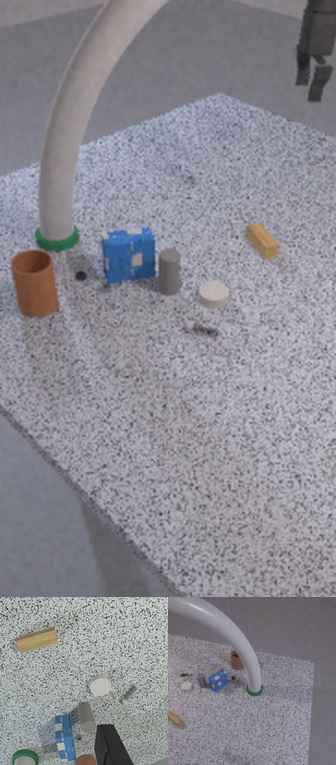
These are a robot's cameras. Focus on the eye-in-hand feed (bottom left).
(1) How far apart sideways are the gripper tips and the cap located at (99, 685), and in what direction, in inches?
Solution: Right by 4.6 in.
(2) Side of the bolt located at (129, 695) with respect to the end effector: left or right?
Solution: Right.
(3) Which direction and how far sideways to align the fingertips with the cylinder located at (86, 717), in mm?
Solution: Right by 81 mm.
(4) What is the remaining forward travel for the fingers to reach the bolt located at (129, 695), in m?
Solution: 0.335 m.
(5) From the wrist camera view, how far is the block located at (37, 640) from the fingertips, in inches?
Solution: 12.2 in.
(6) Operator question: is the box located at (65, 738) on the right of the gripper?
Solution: Yes.
